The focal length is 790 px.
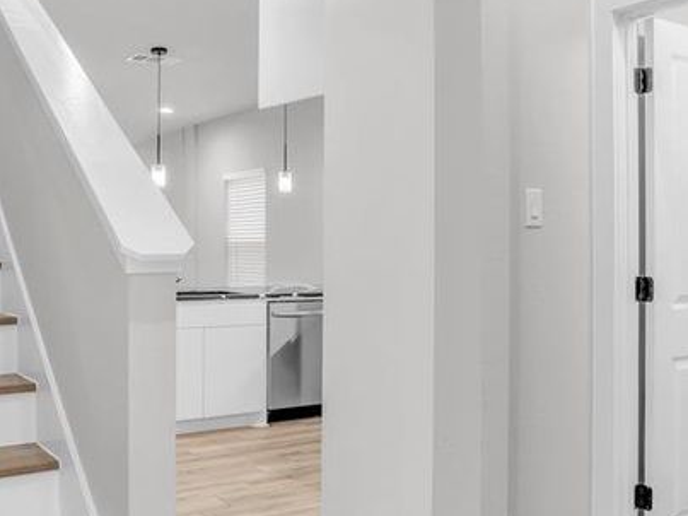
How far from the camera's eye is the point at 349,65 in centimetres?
290

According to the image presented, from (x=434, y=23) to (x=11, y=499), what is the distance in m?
1.87

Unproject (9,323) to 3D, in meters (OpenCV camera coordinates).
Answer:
(-1.10, 0.22, 2.48)

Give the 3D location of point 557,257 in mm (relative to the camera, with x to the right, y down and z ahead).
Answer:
(684, -5, 2684)

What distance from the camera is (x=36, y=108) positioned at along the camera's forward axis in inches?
92.3

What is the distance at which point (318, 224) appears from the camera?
23.3ft

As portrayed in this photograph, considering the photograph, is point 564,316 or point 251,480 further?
point 251,480

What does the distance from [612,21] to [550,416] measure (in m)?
1.34

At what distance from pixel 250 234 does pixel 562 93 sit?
580cm

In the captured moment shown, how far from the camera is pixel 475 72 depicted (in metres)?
2.34

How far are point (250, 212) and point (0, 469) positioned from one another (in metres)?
6.30

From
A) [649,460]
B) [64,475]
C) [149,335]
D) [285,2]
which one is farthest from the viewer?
[285,2]

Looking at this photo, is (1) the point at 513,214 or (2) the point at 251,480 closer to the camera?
(1) the point at 513,214

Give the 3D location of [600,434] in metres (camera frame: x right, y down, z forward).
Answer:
(0.85, 0.60, 2.82)

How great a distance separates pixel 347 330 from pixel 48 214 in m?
1.16

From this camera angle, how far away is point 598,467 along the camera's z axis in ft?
9.22

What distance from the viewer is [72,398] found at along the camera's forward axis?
2077 mm

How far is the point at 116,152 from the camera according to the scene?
1995 mm

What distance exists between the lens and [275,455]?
4610 millimetres

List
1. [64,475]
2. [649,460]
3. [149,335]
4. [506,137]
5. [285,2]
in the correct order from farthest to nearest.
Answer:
[285,2] > [649,460] > [506,137] > [64,475] > [149,335]

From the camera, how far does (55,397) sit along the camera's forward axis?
216 centimetres

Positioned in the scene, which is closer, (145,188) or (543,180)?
(145,188)

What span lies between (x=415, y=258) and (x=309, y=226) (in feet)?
15.3
